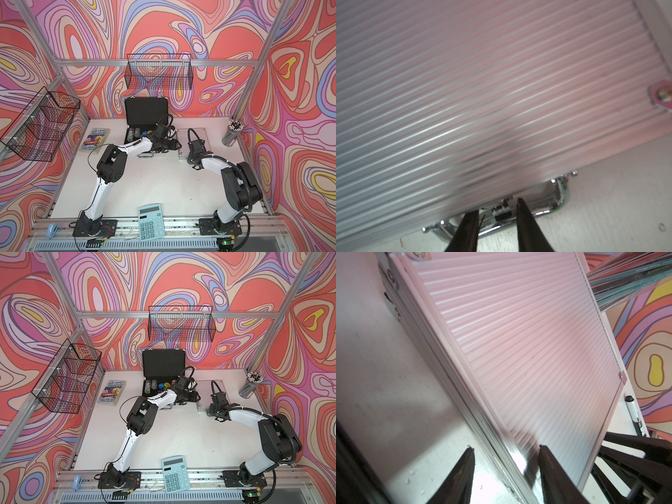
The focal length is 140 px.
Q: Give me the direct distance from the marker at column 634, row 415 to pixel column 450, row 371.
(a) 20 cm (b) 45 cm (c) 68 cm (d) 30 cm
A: (b)
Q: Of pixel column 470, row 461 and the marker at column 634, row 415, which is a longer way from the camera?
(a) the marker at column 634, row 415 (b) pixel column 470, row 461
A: (a)
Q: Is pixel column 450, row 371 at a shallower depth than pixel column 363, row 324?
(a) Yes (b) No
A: (a)
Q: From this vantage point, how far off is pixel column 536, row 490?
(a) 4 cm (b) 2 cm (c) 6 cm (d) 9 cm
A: (d)
